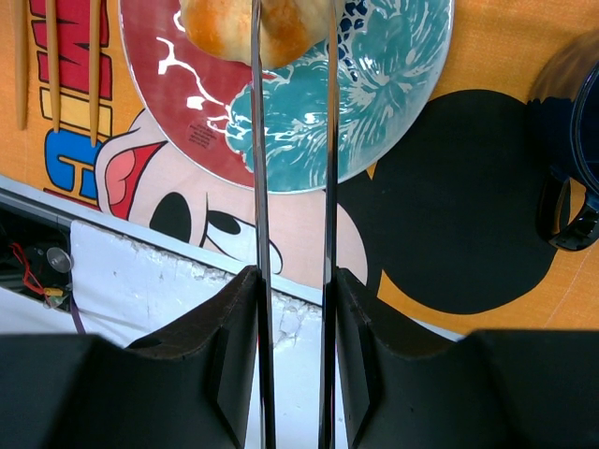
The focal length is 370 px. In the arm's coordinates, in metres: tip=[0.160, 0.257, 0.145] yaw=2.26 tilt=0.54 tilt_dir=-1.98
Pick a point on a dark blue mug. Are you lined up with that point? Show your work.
Dark blue mug: at (573, 159)
Where the gripper would land: (349, 182)
Offset right in the picture: about 0.110 m
Offset up in the picture: about 0.039 m
Picture right, in the arm's axes = (cos(yaw), sin(yaw)) = (cos(2.26), sin(2.26)) = (-0.636, 0.772)
Picture up, in the arm's axes = (-sin(yaw), cos(yaw)) = (-0.772, -0.636)
Move = offset right * picture right + offset up * picture up = 0.110 * (-0.636, 0.772) + 0.039 * (-0.772, -0.636) = (-0.100, 0.060) m
Goal = tip + move = (0.160, 0.257) + (-0.100, 0.060) = (0.060, 0.317) m
Distance to move = sqrt((-0.100)^2 + 0.060^2) = 0.117 m
Lined up (within 0.02 m)? 0.117 >= 0.02, so no
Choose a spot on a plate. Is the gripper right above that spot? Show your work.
Plate: at (393, 104)
Where the gripper would land: (349, 182)
Offset right in the picture: about 0.028 m
Offset up in the picture: about 0.057 m
Picture right, in the arm's axes = (cos(yaw), sin(yaw)) = (cos(2.26), sin(2.26)) = (-0.636, 0.772)
Picture up, in the arm's axes = (-sin(yaw), cos(yaw)) = (-0.772, -0.636)
Move = offset right * picture right + offset up * picture up = 0.028 * (-0.636, 0.772) + 0.057 * (-0.772, -0.636) = (-0.062, -0.015) m
Goal = tip + move = (0.160, 0.257) + (-0.062, -0.015) = (0.098, 0.242) m
Distance to move = sqrt((-0.062)^2 + (-0.015)^2) = 0.064 m
Lined up (within 0.02 m)? 0.064 >= 0.02, so no
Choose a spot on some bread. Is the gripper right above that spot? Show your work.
Bread: at (220, 22)
Where the gripper would land: (349, 182)
Offset right in the picture: about -0.075 m
Offset up in the picture: about 0.105 m
Picture right, in the arm's axes = (cos(yaw), sin(yaw)) = (cos(2.26), sin(2.26)) = (-0.636, 0.772)
Picture up, in the arm's axes = (-sin(yaw), cos(yaw)) = (-0.772, -0.636)
Move = offset right * picture right + offset up * picture up = -0.075 * (-0.636, 0.772) + 0.105 * (-0.772, -0.636) = (-0.033, -0.125) m
Goal = tip + move = (0.160, 0.257) + (-0.033, -0.125) = (0.127, 0.132) m
Distance to move = sqrt((-0.033)^2 + (-0.125)^2) = 0.129 m
Lined up (within 0.02 m)? 0.129 >= 0.02, so no
